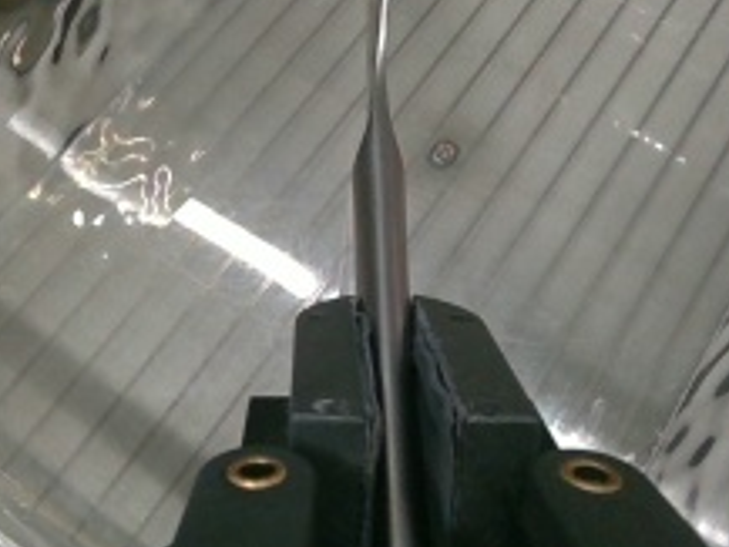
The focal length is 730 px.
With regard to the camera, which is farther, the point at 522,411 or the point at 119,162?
the point at 119,162

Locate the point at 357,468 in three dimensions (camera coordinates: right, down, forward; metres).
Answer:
(-0.001, 0.020, 0.075)

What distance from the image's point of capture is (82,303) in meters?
0.160

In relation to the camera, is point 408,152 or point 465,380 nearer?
point 465,380

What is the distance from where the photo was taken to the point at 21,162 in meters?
0.161

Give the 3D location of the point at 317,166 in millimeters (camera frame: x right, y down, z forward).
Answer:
(-12, -26, 176)

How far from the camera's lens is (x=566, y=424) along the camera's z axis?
16.2 cm

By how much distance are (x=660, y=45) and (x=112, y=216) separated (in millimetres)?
148

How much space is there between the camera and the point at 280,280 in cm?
16.6

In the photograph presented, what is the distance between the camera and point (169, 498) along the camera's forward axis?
0.487ft

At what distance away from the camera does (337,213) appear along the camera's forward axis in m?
0.172

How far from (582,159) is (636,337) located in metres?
0.046

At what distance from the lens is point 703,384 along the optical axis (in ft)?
0.530

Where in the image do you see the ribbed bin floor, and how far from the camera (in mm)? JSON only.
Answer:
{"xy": [636, 115], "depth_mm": 192}

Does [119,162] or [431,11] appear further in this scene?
[431,11]

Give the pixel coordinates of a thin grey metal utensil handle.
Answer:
(381, 216)

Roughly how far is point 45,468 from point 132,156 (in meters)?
0.075

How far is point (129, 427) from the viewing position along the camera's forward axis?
15.2cm

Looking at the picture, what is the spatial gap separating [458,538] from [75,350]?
110 mm
